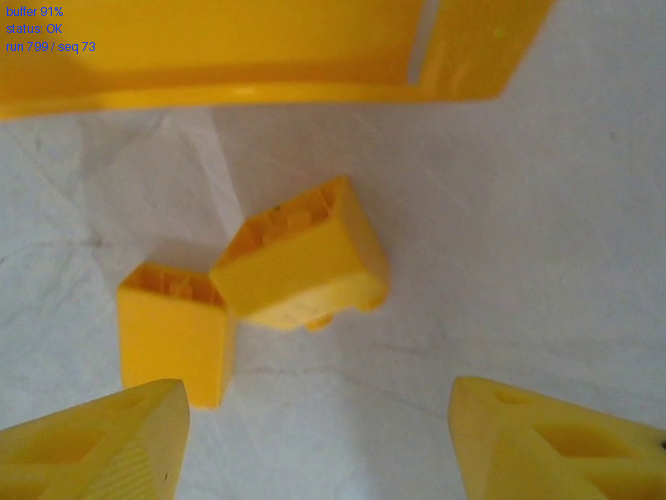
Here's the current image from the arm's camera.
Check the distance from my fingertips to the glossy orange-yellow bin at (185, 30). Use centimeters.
I estimate 7.5 cm.
